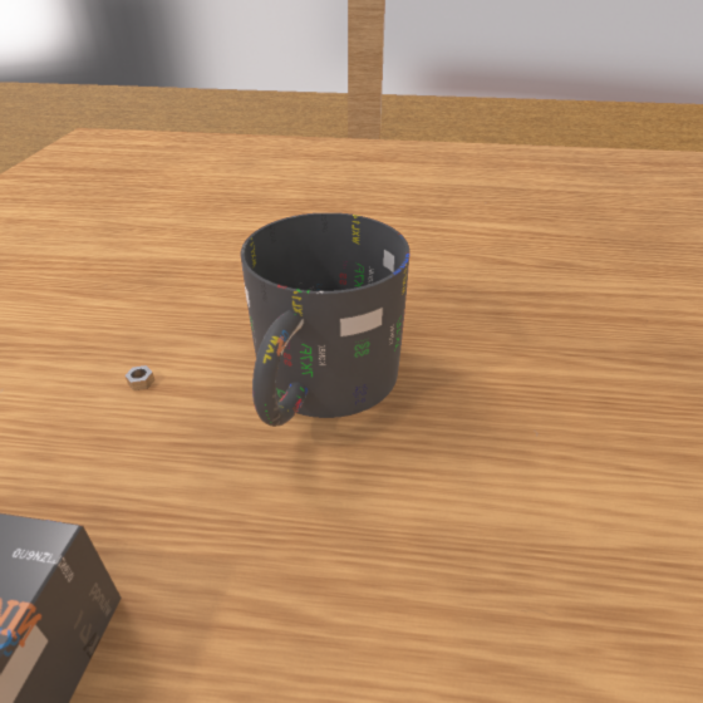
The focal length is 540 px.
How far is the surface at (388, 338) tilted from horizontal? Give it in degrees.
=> around 89°
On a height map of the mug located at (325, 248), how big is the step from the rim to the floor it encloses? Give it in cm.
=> around 7.3 cm
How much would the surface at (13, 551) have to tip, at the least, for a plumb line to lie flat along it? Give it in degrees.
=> around 90°
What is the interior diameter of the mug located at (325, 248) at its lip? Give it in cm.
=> around 8.0 cm
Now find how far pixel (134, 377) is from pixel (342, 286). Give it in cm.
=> around 13.0 cm
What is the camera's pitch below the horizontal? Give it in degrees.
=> around 39°
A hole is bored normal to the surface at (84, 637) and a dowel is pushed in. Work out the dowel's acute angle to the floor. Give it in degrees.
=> around 0°
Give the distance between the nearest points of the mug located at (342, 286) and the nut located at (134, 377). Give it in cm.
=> around 5.9 cm
